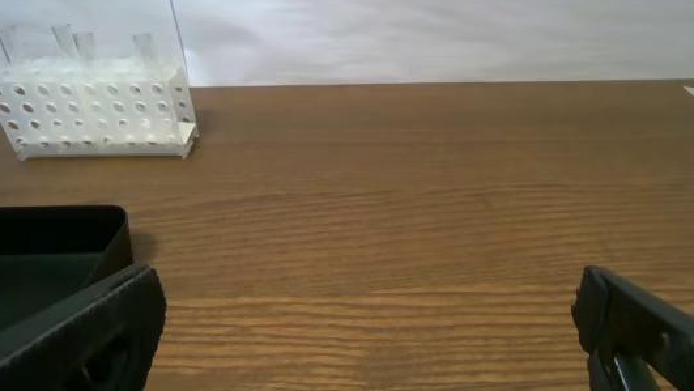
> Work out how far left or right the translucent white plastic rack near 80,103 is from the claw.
Left: 12.0 inches
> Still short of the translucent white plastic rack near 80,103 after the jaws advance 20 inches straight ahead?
No
